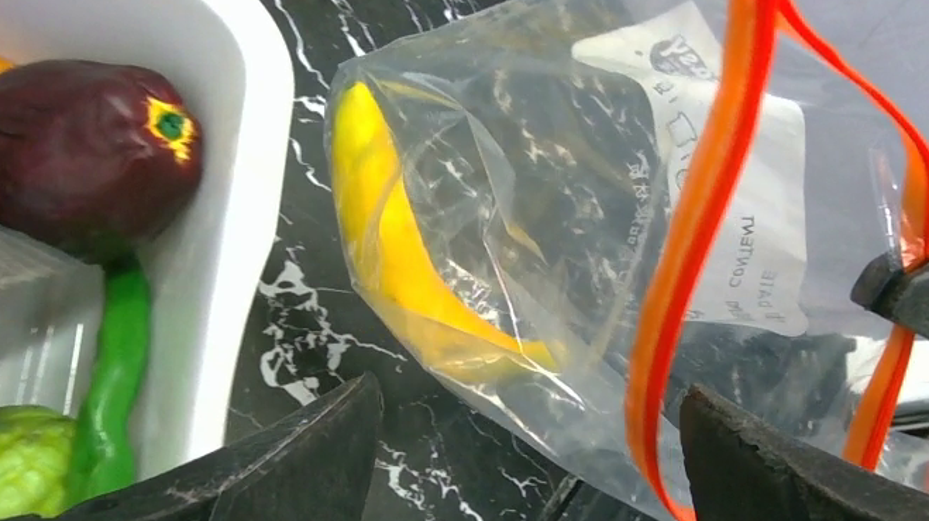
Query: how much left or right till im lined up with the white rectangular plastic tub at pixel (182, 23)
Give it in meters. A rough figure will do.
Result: Close to 0.13 m left.
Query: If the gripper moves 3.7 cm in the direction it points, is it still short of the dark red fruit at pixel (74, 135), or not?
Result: yep
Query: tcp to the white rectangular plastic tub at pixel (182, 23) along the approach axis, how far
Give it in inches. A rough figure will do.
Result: Still 6 in.
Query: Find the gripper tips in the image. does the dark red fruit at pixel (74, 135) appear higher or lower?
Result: The dark red fruit at pixel (74, 135) is higher in the image.
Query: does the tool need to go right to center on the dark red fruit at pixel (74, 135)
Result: nope
